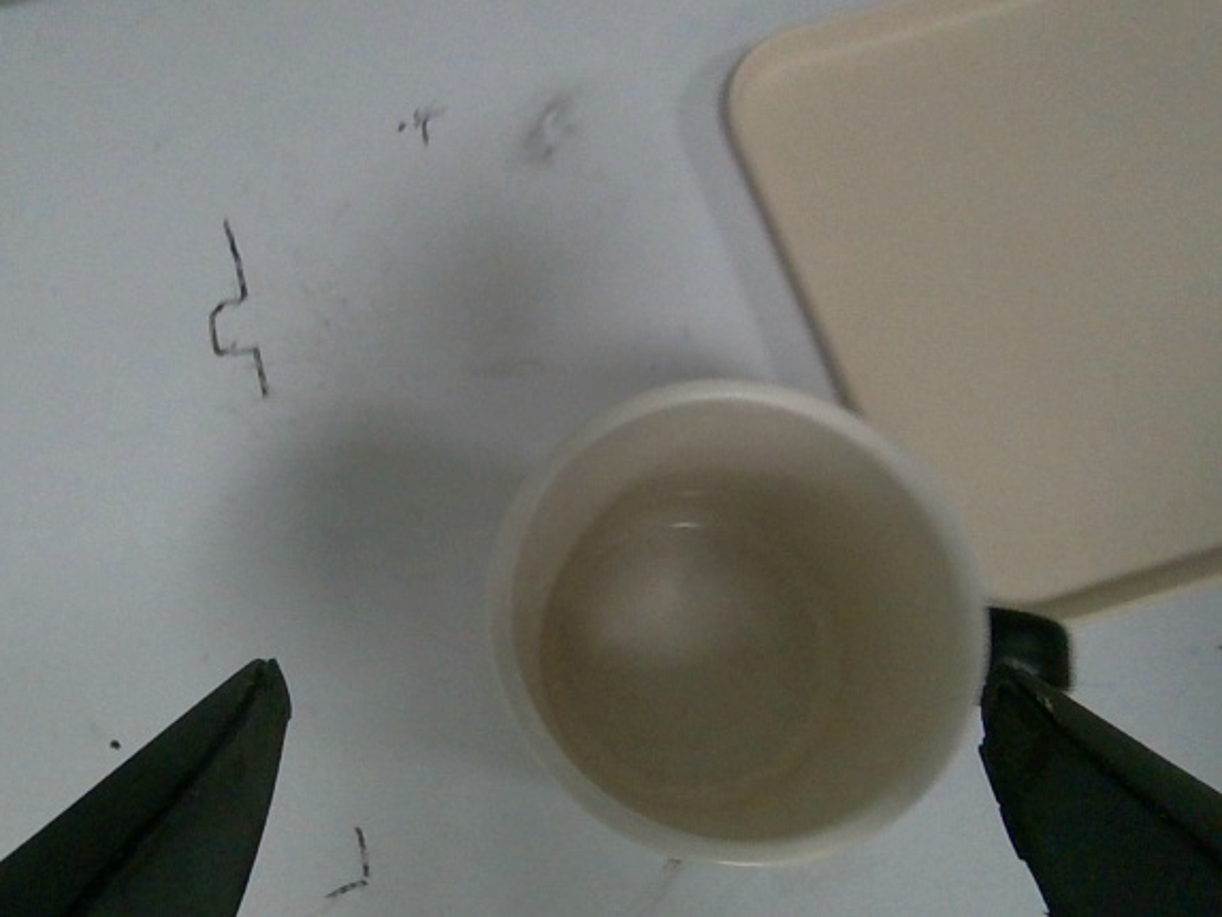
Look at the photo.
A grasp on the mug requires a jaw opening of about 9.5 centimetres.
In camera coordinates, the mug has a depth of 24.7 centimetres.
